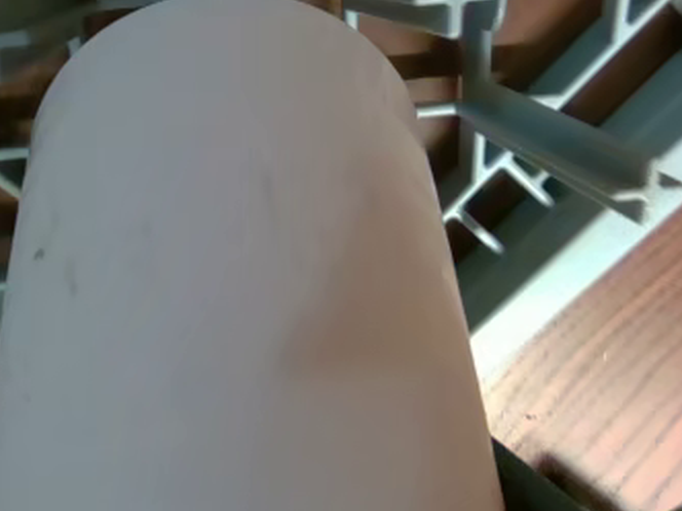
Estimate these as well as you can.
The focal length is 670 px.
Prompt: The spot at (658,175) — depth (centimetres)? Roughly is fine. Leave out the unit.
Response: 13

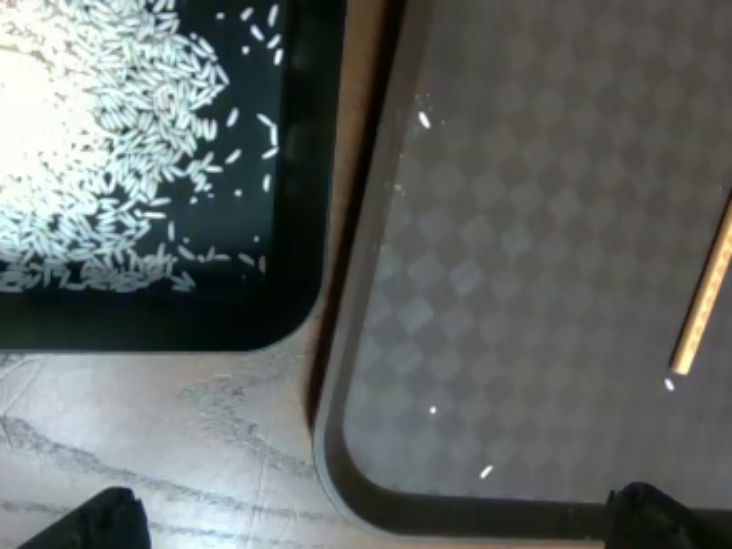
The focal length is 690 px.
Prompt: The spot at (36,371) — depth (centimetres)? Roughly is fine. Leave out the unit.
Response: 23

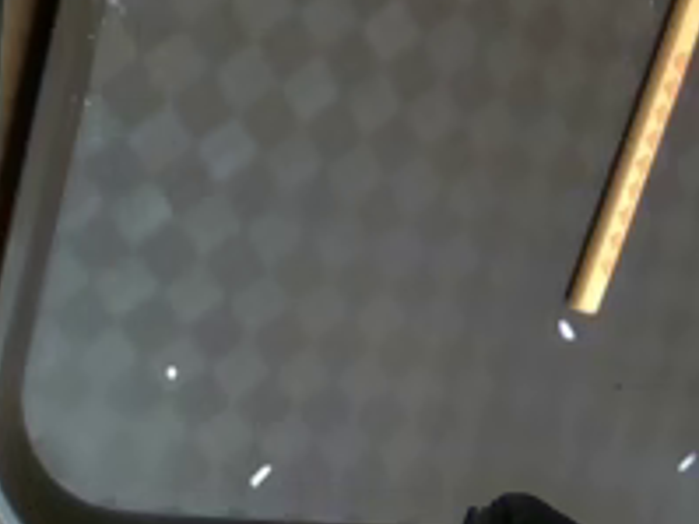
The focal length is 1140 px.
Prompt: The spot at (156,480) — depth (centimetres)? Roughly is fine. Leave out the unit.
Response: 28

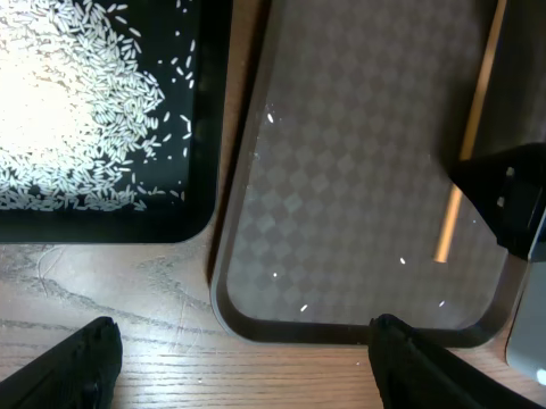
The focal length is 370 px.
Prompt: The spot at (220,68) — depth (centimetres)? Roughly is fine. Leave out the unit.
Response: 21

